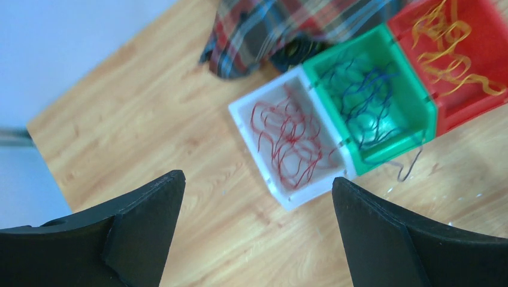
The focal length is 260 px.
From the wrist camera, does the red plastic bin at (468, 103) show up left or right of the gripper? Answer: Right
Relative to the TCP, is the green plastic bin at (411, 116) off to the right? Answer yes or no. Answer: Yes
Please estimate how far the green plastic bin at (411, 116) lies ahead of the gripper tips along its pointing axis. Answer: About 19.7 centimetres
